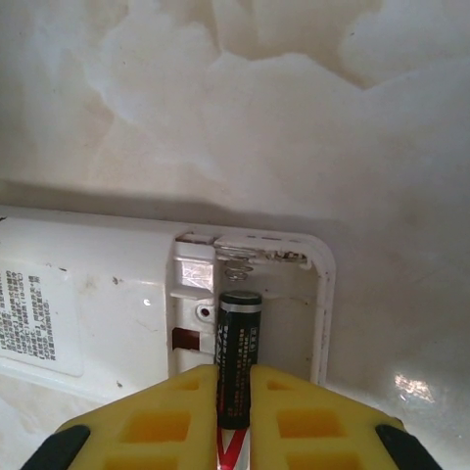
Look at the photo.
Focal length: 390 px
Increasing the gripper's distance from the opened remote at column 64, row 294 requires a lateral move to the right.
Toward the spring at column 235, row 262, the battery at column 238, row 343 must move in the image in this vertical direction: up.
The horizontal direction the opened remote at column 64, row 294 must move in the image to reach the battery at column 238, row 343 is right.
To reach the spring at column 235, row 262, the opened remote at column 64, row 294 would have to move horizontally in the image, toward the right.
